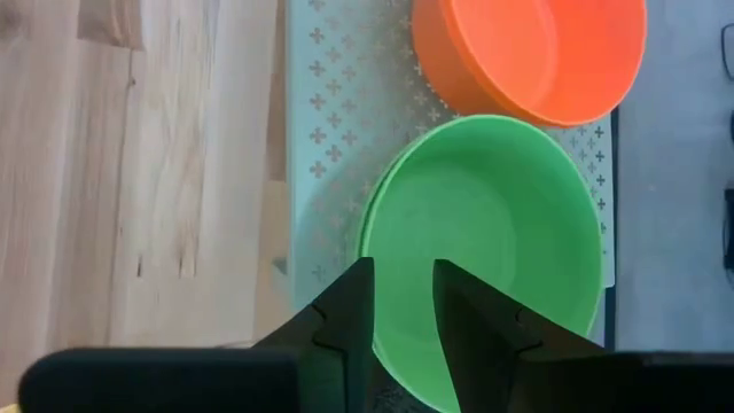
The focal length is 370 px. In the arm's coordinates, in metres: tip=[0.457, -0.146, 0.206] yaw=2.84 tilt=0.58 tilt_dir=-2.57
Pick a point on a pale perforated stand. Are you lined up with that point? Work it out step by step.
Pale perforated stand: at (327, 126)
Going straight down, the gripper lands at: (331, 260)
Offset right in the picture ≈ -0.004 m
Offset up in the picture ≈ 0.063 m
Picture right, in the arm's axes = (cos(yaw), sin(yaw)) = (cos(2.84), sin(2.84)) = (-0.955, 0.297)
Picture up, in the arm's axes = (-sin(yaw), cos(yaw)) = (-0.297, -0.955)
Move = offset right · picture right + offset up · picture up = -0.004 · (-0.955, 0.297) + 0.063 · (-0.297, -0.955) = (-0.015, -0.061) m
Target = tip + move = (0.457, -0.146) + (-0.015, -0.061) = (0.442, -0.207) m
Distance to move = √((-0.015)² + (-0.061)²) = 0.063 m
Lined up (within 0.02 m)? 0.063 ≥ 0.02, so no
